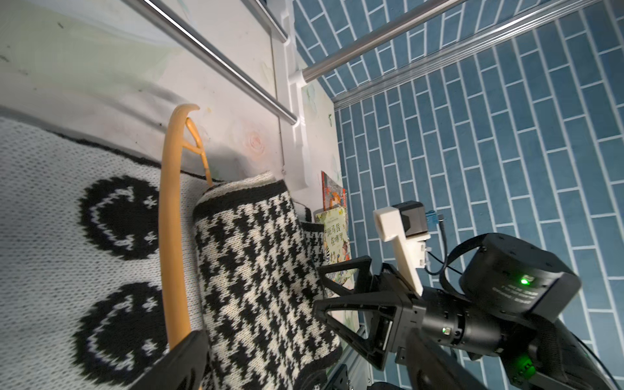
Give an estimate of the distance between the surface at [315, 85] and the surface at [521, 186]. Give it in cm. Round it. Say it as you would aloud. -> Fifty-nine centimetres.
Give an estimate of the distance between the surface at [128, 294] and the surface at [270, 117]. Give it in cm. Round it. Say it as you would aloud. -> Thirty-two centimetres.
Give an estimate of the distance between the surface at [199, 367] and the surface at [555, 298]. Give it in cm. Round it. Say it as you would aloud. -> Twenty-six centimetres.
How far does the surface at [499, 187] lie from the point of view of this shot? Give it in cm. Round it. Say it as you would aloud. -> Fifty-seven centimetres.
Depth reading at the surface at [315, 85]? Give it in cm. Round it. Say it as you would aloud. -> Sixty-two centimetres.
